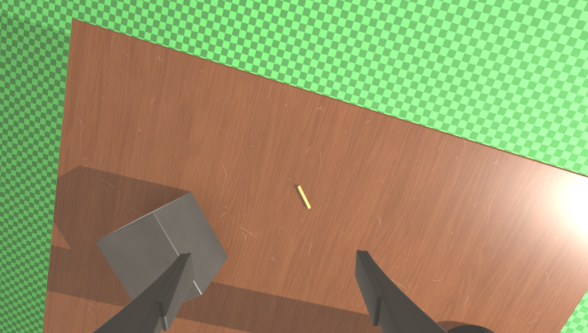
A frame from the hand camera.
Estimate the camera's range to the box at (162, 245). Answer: 0.273 metres
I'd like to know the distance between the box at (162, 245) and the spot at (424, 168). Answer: 0.312 metres
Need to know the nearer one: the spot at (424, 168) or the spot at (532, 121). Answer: the spot at (424, 168)
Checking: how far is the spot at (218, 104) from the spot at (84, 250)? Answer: 0.314 metres
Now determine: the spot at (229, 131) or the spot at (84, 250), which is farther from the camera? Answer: the spot at (84, 250)
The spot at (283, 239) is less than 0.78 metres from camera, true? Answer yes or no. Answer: yes
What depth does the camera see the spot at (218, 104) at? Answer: 0.316 metres
